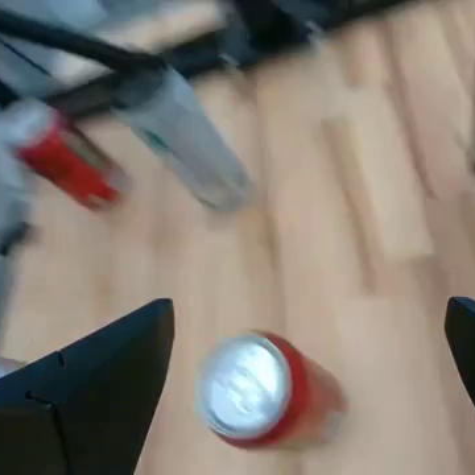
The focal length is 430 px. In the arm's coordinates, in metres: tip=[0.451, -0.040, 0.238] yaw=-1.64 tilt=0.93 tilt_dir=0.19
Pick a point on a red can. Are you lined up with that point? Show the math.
Red can: at (271, 401)
Spot straight below the gripper: (398, 426)
Offset right in the picture ≈ -0.055 m
Offset up in the picture ≈ 0.001 m
Picture right, in the arm's axes = (cos(yaw), sin(yaw)) = (cos(-1.64), sin(-1.64)) = (-0.069, -0.998)
Picture up, in the arm's axes = (-sin(yaw), cos(yaw)) = (0.998, -0.069)
Move = offset right · picture right + offset up · picture up = -0.055 · (-0.069, -0.998) + 0.001 · (0.998, -0.069) = (0.005, 0.055) m
New position = tip + move = (0.451, -0.040) + (0.005, 0.055) = (0.456, 0.015) m
Length of the move = √(0.005² + 0.055²) = 0.055 m
Lined up (within 0.02 m)? 0.055 ≥ 0.02, so no
